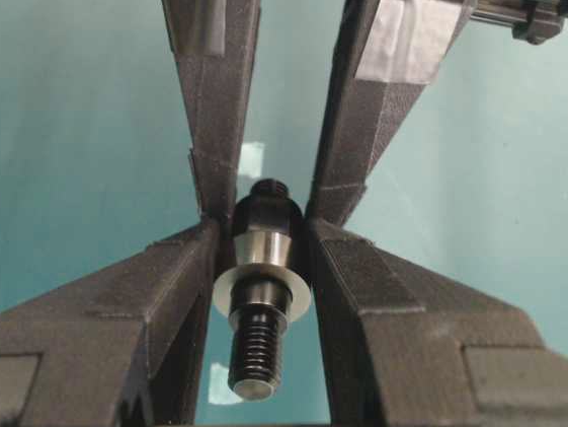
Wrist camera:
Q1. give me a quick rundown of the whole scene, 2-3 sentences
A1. Dark gripper fingers reach in from the top and bottom of the view, closing around a threaded metal part with a washer-like ring. Behind it is a plain teal surface with a couple of small pale patches. Some shiny, tape-like pieces are on the upper fingers.

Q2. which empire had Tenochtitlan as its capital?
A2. The Aztec Empire

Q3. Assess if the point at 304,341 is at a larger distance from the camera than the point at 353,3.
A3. Yes

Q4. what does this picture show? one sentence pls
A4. A close-up of dark gripper fingers around a threaded metal part, with a teal surface behind.

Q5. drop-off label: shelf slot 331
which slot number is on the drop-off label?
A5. 331

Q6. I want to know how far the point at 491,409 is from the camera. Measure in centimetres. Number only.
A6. 6.5

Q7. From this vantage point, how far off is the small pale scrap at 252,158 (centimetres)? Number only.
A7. 23.8

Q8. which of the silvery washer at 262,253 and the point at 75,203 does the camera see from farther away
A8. point at 75,203

